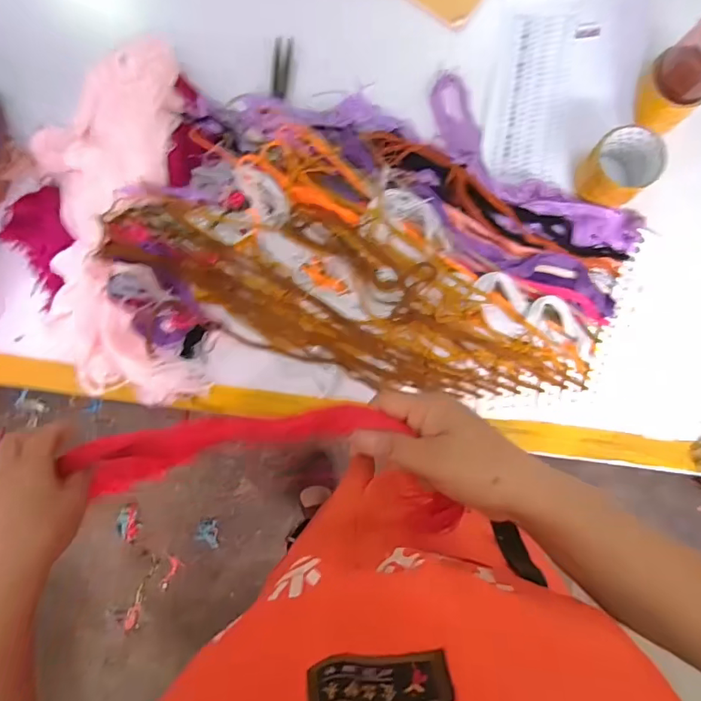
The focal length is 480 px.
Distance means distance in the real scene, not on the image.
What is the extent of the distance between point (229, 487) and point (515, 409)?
3.043 ft

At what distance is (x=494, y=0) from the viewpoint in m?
0.69

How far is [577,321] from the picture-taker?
0.65 m

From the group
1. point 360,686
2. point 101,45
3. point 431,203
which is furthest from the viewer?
point 101,45

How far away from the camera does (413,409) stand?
33.5 centimetres

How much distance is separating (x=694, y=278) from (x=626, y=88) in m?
0.28

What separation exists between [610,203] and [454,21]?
0.35 meters

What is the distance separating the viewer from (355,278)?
0.63 metres

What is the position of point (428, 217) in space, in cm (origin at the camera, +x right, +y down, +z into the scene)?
(10.1, -17.3, 62.0)

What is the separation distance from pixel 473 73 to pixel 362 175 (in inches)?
9.51

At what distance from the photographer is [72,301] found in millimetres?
647

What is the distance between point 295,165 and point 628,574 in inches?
22.21

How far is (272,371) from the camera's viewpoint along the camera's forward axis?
0.67 m

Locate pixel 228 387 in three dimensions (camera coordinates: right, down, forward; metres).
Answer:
(-0.173, 0.053, 0.674)

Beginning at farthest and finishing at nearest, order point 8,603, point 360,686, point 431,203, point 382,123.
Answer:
1. point 382,123
2. point 431,203
3. point 8,603
4. point 360,686

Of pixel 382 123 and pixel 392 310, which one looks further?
pixel 382 123

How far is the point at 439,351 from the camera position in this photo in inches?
25.30

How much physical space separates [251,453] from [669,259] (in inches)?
42.28

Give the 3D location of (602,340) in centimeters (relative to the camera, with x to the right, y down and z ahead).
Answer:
(34.3, -1.3, 65.0)

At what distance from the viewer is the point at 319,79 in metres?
0.71

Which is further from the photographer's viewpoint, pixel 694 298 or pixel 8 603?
pixel 694 298

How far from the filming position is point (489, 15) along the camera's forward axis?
27.18 inches

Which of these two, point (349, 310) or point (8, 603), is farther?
point (349, 310)
